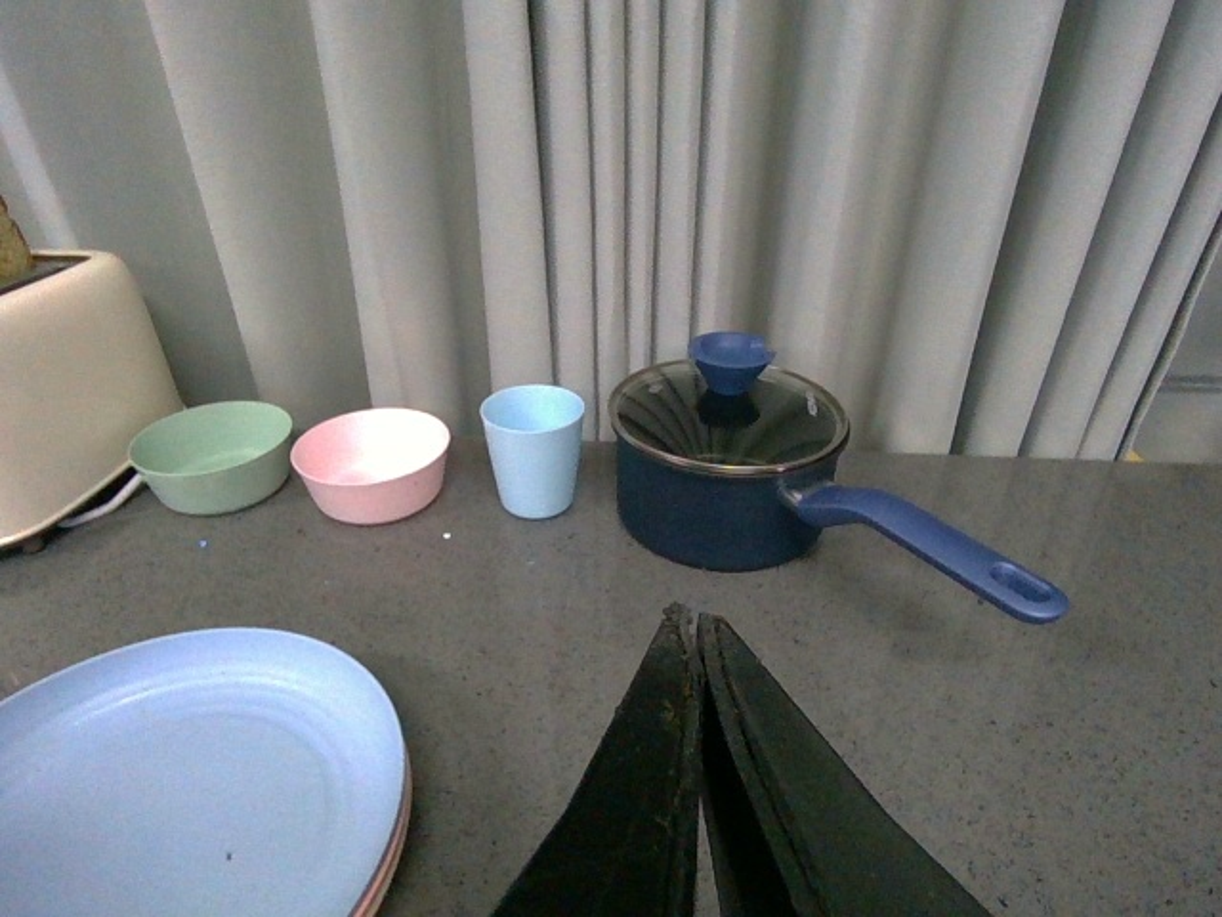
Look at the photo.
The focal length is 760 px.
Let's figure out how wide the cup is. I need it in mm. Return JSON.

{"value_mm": 66}

